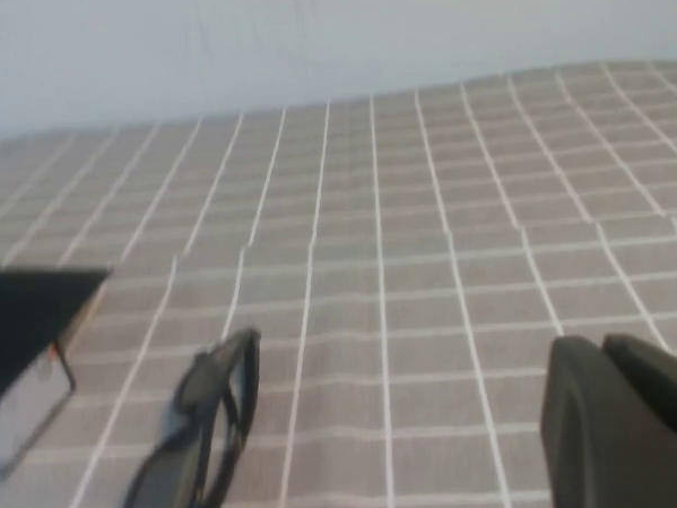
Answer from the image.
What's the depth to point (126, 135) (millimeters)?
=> roughly 797 millimeters
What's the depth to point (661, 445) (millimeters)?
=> roughly 76 millimeters
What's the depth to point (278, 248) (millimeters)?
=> roughly 519 millimeters
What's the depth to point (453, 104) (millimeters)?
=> roughly 747 millimeters
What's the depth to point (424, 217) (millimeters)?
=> roughly 535 millimeters
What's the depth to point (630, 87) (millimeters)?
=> roughly 720 millimeters
